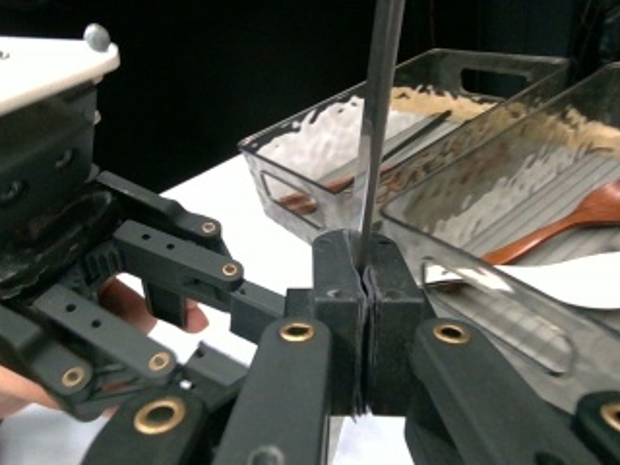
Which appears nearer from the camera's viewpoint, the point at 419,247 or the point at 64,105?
the point at 64,105

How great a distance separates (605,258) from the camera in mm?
253

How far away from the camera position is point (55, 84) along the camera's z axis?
12.3cm

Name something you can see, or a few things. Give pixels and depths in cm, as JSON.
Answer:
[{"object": "wooden spoon", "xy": [615, 204], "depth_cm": 29.1}]

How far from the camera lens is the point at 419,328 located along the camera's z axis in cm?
7.1

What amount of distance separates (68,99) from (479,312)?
244 millimetres

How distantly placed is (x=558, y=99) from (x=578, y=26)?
1155 millimetres

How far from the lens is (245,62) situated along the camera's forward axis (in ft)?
3.262

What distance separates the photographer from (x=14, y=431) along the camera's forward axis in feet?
0.907

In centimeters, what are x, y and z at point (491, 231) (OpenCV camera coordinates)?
(13.8, -0.1, 32.2)

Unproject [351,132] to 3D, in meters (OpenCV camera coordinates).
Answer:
(0.044, -0.106, 0.449)

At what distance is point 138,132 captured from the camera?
2.945ft

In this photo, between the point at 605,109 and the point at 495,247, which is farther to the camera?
the point at 605,109

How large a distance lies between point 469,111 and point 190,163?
71.0cm

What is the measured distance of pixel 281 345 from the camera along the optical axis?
0.213 feet

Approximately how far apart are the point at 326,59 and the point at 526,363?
42.77 inches

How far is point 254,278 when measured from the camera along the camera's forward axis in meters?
0.346

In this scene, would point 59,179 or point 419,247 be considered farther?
point 419,247
